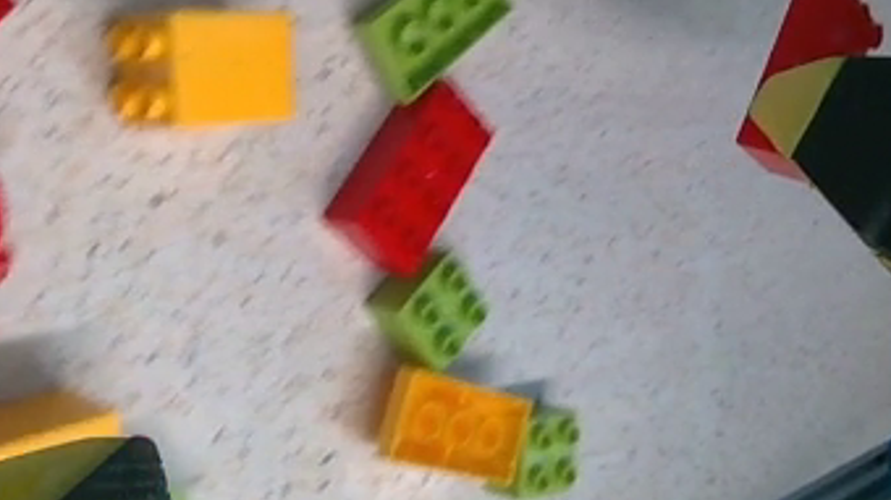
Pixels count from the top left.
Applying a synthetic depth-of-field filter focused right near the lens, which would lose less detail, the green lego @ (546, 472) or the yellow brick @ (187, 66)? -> the yellow brick
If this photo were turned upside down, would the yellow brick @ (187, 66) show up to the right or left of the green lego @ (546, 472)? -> right
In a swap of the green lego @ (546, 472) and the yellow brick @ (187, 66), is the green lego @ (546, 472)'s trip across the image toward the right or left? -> left
